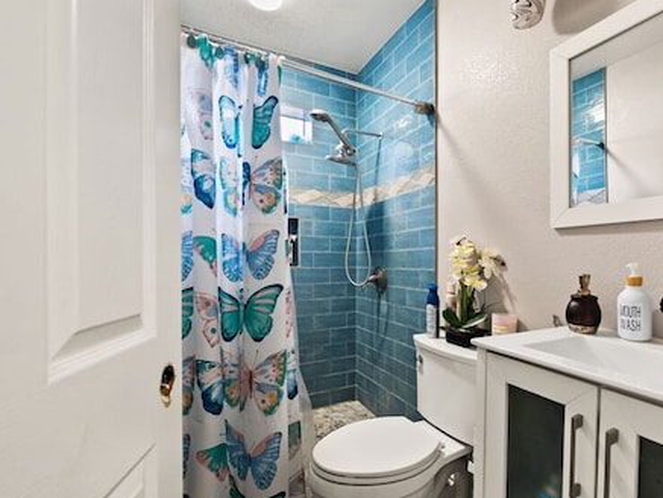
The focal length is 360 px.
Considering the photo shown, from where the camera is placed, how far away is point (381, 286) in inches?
83.0

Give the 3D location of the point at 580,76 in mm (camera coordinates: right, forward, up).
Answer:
(775, 1060, 532)

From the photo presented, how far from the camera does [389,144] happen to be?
2.09 m

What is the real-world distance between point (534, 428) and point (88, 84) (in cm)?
103

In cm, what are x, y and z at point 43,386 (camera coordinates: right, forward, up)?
(-28, 38, -13)

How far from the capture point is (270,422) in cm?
142

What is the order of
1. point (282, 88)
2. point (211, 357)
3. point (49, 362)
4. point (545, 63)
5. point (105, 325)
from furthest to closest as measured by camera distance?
point (282, 88)
point (211, 357)
point (545, 63)
point (105, 325)
point (49, 362)

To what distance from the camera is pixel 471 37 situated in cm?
149

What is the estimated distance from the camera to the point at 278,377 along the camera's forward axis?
1436 mm

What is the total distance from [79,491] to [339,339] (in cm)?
205

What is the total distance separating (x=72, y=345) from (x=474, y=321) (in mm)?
1201

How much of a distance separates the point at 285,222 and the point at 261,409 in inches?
28.9

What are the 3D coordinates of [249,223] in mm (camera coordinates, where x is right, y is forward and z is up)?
(-310, 1466, 98)

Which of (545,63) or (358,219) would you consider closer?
(545,63)

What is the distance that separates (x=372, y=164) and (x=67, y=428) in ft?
6.79

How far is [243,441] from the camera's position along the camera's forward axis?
57.2 inches

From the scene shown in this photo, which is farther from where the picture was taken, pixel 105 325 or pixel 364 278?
pixel 364 278

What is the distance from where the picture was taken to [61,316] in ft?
1.37

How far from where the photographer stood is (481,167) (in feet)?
4.67

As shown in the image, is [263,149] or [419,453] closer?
[419,453]

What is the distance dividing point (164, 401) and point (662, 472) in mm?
849

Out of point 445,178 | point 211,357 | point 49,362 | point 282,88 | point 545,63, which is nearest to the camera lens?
point 49,362

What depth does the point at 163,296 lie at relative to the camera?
0.65m
